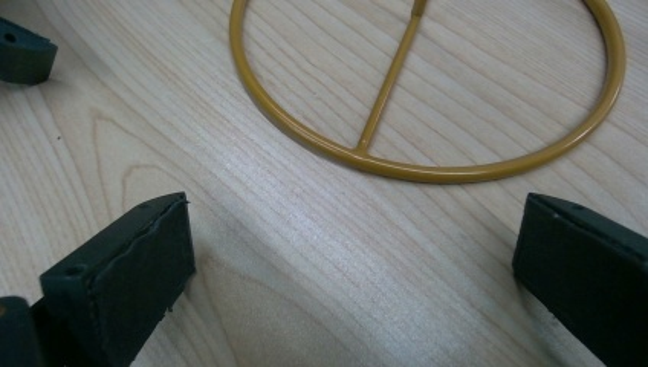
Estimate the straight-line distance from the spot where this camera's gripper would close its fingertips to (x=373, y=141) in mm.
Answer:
23

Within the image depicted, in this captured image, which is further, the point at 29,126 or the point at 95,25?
the point at 95,25

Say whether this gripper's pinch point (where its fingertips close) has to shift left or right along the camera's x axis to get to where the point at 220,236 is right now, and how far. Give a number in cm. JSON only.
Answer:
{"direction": "left", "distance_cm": 3.9}

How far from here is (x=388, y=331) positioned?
8.7 centimetres

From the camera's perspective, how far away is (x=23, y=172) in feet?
0.358

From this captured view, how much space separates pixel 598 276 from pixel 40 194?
0.149m

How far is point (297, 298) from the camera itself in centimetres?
9.1

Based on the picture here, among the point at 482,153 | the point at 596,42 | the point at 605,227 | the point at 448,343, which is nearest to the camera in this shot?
the point at 605,227

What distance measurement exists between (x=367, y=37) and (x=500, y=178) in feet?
0.252

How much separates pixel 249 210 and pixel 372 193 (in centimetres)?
3.9

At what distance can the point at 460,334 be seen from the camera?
0.285ft

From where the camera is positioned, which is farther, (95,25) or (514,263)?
(95,25)

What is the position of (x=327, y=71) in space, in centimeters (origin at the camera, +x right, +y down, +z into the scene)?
(0.2, -4.4, 12.9)

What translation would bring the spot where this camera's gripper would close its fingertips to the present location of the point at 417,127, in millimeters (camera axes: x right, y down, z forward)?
(24, -26, 4)

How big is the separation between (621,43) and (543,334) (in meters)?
0.119

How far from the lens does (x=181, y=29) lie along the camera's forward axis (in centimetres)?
14.1

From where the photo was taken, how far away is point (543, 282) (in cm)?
7.5

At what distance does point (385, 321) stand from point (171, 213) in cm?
6.0

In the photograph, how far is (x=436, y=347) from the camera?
85 mm

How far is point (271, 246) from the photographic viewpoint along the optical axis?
0.320 feet

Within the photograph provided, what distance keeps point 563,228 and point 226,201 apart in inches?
3.46

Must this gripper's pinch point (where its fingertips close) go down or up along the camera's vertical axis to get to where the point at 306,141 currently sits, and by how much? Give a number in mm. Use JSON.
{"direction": "up", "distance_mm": 21}

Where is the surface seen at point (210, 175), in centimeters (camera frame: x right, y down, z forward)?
(-3.7, -0.3, 10.8)

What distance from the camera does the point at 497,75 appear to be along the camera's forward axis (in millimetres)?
127

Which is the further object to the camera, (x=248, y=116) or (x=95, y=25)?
(x=95, y=25)

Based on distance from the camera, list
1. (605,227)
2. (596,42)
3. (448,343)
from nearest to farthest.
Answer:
(605,227)
(448,343)
(596,42)

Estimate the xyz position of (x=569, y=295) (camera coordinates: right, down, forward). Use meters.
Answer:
(0.051, 0.023, 0.069)
